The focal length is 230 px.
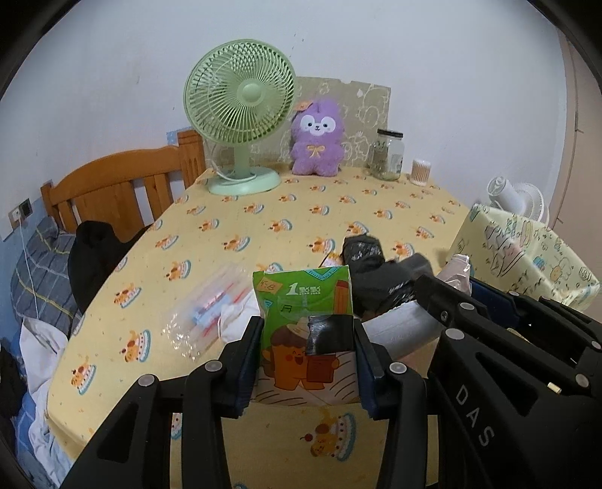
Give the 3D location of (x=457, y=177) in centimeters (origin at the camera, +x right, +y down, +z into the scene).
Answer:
(56.7, -31.4, 67.3)

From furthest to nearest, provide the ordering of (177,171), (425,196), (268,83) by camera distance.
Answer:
(177,171), (425,196), (268,83)

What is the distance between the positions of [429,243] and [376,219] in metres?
0.102

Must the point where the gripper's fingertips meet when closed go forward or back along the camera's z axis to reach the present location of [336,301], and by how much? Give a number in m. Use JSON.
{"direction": "back", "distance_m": 0.024}

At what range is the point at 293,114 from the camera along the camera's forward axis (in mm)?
556

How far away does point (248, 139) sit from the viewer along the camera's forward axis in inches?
15.31

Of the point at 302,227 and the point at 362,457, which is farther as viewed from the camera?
the point at 302,227

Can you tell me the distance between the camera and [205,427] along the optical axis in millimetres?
45

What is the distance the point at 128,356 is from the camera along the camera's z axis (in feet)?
0.514

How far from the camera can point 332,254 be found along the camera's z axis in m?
0.274

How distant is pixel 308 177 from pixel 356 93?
0.308 meters

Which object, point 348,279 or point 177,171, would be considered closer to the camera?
point 348,279

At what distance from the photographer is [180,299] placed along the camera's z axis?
0.727ft

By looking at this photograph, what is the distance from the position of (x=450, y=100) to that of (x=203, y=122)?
74.4cm

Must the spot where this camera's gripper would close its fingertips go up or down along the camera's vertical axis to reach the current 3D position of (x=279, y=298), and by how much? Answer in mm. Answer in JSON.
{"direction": "up", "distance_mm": 19}

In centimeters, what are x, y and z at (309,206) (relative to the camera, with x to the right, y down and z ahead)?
(1.2, -10.2, 41.2)

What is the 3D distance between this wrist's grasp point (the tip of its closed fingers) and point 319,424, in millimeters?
78

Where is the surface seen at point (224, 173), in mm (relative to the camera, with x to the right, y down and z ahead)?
(-186, -210, 496)

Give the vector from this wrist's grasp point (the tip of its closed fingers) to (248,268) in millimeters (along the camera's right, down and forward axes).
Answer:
(-64, -28, 136)

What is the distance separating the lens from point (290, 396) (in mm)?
86

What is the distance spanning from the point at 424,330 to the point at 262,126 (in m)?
0.421

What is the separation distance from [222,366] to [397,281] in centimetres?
12.8

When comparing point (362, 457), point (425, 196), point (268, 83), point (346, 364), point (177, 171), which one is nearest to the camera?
point (346, 364)

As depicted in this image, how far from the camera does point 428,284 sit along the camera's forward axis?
11.0 centimetres

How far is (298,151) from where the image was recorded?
1.789 ft

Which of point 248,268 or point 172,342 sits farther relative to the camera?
point 248,268

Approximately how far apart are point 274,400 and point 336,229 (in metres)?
0.289
